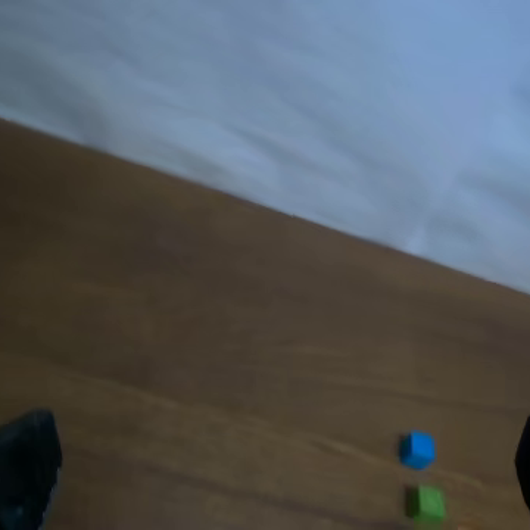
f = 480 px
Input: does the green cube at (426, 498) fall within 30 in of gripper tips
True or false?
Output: true
